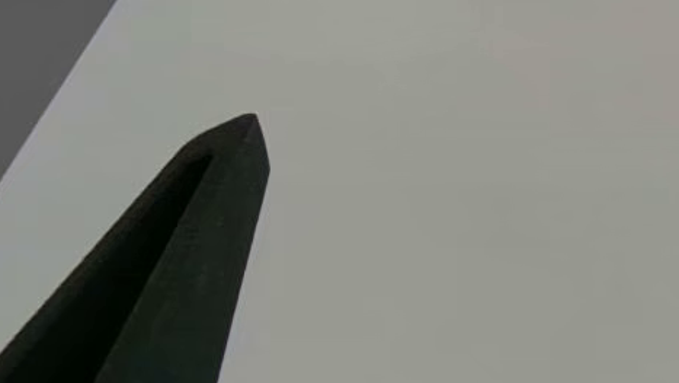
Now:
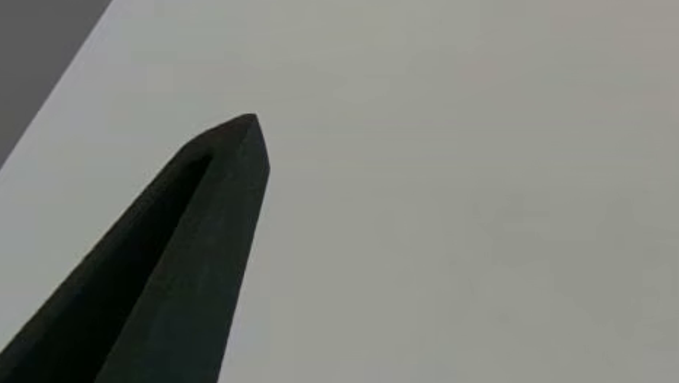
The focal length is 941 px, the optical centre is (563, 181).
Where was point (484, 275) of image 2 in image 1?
[489, 273]
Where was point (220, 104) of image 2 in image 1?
[221, 102]
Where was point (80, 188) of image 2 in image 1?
[83, 190]
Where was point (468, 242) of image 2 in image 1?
[472, 240]
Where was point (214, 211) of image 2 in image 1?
on the gripper
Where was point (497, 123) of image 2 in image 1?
[501, 120]
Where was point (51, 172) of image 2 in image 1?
[54, 174]
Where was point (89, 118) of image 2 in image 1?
[92, 120]
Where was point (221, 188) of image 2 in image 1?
on the gripper
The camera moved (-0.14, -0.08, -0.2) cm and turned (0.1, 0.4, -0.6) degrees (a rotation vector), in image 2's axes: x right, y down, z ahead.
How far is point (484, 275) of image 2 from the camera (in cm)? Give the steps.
Same point in image 1: (489, 273)
Lens distortion: small
Without the rotation = (489, 273) rotated by (-0.1, -0.4, 0.6) degrees = (481, 274)
Disparity in x = 481 - 484 = -3 px, too small to triangulate
Estimated depth ≈ 36.1 cm
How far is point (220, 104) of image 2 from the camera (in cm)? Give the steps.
Same point in image 1: (221, 102)
Lens distortion: small
Without the rotation = (221, 102) rotated by (-0.1, -0.4, 0.6) degrees = (214, 100)
Disparity in x = 214 - 220 = -6 px, too small to triangulate
Estimated depth ≈ 43.4 cm
